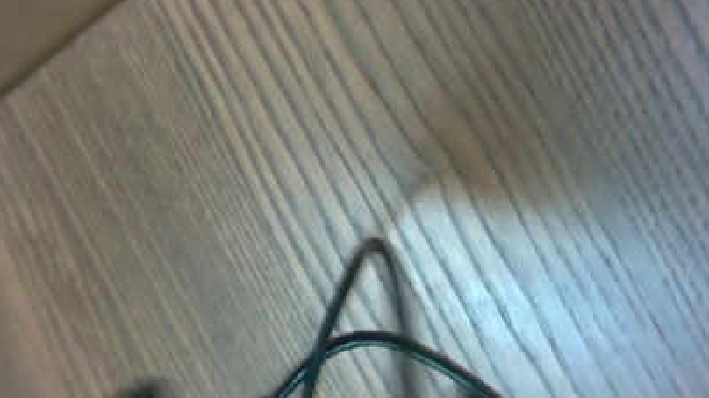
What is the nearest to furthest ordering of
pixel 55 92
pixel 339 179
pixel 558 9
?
pixel 558 9, pixel 339 179, pixel 55 92

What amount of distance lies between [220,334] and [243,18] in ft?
0.425

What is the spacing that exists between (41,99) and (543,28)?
8.05 inches

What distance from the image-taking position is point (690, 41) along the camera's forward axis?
178 mm

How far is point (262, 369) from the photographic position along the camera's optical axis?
0.782ft

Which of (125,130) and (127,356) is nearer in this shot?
(125,130)

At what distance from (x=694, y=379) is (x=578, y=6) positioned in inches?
5.11

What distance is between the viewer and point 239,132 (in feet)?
0.721

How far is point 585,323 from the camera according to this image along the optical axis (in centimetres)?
20.1

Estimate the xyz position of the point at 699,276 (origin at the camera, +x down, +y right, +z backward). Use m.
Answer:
(0.025, 0.111, -0.190)

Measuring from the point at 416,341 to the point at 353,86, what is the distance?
98mm

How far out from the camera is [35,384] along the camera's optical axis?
274 mm

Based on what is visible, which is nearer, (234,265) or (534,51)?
(534,51)

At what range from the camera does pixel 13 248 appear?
26.1 cm

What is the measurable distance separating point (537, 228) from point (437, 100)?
5.6 centimetres

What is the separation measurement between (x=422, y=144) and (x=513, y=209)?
0.127 ft

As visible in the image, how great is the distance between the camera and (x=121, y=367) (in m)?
0.258

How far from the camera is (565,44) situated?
18.6 centimetres

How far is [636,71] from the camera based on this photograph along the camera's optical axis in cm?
18.3

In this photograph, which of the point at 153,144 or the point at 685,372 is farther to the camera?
the point at 153,144

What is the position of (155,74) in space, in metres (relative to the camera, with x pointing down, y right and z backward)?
(-0.050, -0.080, -0.224)

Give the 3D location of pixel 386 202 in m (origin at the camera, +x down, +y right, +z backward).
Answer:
(0.001, 0.011, -0.211)

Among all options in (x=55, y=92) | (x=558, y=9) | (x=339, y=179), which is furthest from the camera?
(x=55, y=92)
